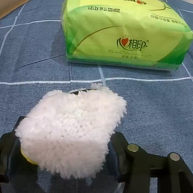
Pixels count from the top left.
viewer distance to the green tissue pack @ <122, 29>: 12.5 cm.
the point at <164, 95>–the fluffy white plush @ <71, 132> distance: 11.2 cm.
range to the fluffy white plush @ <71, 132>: 8.8 cm.
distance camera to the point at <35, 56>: 15.9 cm.
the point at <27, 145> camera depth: 8.2 cm.
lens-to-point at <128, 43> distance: 13.5 cm.
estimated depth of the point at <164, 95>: 15.3 cm.
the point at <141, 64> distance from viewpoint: 15.5 cm.
